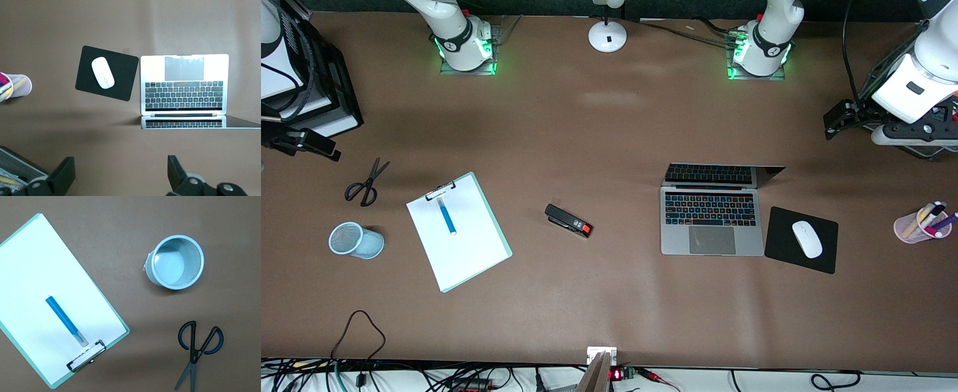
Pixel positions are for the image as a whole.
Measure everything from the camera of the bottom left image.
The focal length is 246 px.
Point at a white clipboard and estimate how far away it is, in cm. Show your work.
Position in the image: (12, 275)
Opposite edges: (0, 245), (90, 362)
Apparent size = sqrt((90 - 0)^2 + (362 - 245)^2) = 148 px
Actual size: about 30.9 cm
Depth = focal length * actual size / apparent size = 246 * 30.9 / 148 = 51.4 cm
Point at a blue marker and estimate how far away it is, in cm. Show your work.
Position in the image: (65, 320)
Opposite edges: (48, 297), (86, 346)
Apparent size = sqrt((86 - 48)^2 + (346 - 297)^2) = 62 px
Actual size: about 12.9 cm
Depth = focal length * actual size / apparent size = 246 * 12.9 / 62 = 51.2 cm
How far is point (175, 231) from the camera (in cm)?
49.7
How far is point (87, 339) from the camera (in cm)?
53.0
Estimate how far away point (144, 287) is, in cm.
51.5
